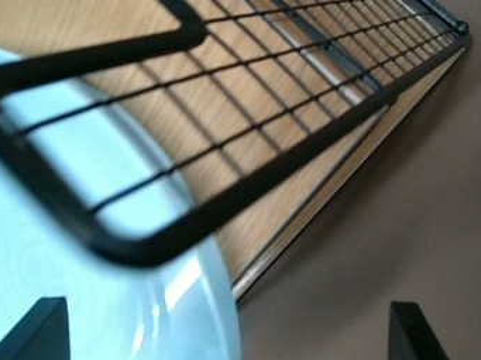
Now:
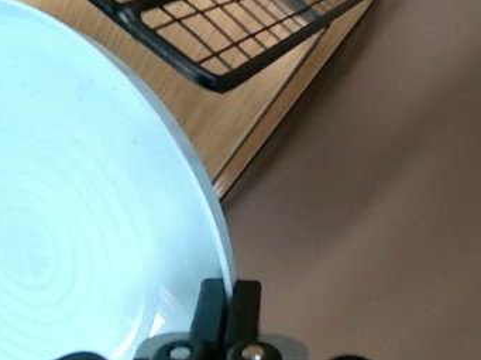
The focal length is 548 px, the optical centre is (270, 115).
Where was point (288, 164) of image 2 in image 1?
[337, 248]
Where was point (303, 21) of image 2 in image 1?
[357, 96]
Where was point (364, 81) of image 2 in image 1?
[439, 157]
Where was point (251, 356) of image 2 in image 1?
on the gripper
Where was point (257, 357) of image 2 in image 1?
on the gripper
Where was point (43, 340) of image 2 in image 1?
out of view
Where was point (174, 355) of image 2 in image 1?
on the gripper
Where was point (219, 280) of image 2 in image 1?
on the gripper
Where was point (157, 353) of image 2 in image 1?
on the gripper
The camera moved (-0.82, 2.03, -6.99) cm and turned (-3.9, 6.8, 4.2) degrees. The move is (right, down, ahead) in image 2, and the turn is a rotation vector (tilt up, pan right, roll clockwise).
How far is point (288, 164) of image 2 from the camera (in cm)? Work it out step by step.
Same point in image 1: (337, 248)
Lens distortion: small
Corrected for the turn = (337, 248) rotated by (3.9, -6.8, -4.2) degrees = (279, 205)
Disparity in y = 205 − 164 = 41 px
Pixels from centre = 205 − 115 = 90 px
Depth = (focal length × move down − pixels from centre × move ahead) / disparity = (548 × 2.03 − 90 × (-6.99)) / 41 = (1112.44 − (-629.1)) / 41 = 1741.54 / 41 = 42.5 cm
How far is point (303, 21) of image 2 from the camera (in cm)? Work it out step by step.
Same point in image 1: (357, 96)
Lens distortion: small
Corrected for the turn = (357, 96) rotated by (3.9, -6.8, -4.2) degrees = (289, 55)
Disparity in y = 55 − 21 = 34 px
Pixels from centre = 55 − 115 = -60 px
Depth = (focal length × move down − pixels from centre × move ahead) / disparity = (548 × 2.03 − (-60) × (-6.99)) / 34 = (1112.44 − 419.4) / 34 = 693.04 / 34 = 20.4 cm
